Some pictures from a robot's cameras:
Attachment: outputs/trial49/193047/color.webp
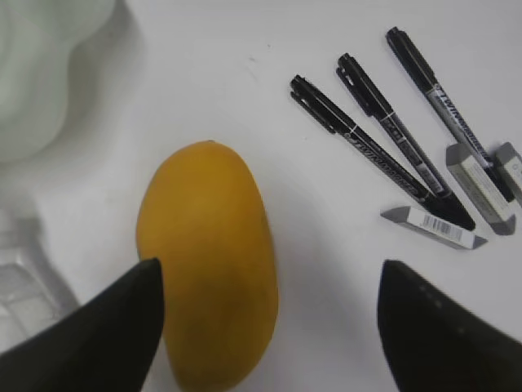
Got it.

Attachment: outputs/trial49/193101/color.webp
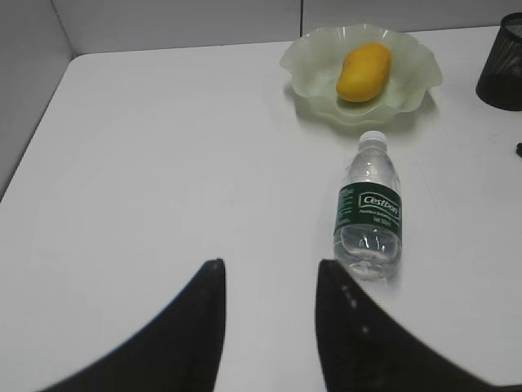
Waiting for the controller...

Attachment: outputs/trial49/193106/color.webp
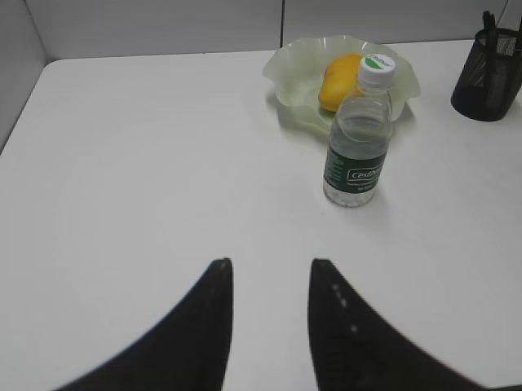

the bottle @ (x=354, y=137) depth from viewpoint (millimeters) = 392
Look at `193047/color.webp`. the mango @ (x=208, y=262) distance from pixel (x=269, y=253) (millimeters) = 38
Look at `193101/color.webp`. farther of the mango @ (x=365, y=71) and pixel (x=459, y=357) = mango @ (x=365, y=71)
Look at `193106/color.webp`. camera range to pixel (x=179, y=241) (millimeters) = 427
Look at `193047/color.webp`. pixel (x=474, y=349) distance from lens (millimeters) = 74
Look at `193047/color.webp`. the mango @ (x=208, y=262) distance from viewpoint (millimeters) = 181
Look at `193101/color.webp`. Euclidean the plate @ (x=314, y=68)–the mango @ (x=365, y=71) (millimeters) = 92
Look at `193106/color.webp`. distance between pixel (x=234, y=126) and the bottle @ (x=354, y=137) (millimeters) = 217
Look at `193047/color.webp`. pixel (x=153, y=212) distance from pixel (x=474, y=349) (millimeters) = 153
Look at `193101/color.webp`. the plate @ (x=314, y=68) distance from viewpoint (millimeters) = 610
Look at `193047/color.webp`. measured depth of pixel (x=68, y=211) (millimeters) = 224
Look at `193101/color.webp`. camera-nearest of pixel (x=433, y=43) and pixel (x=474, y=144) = pixel (x=474, y=144)
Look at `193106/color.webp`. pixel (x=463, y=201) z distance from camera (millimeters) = 467
